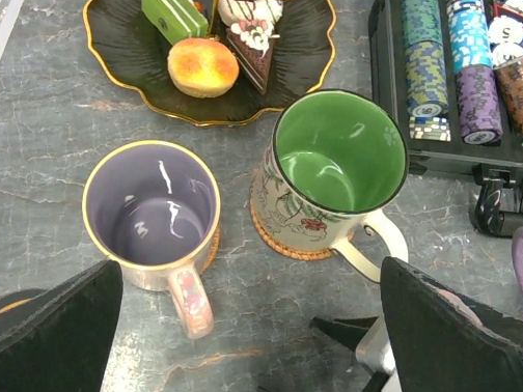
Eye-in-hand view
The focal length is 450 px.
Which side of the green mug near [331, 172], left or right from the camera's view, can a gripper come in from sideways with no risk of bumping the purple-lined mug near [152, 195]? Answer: right
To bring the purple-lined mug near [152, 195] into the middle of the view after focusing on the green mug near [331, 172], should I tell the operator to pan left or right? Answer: left
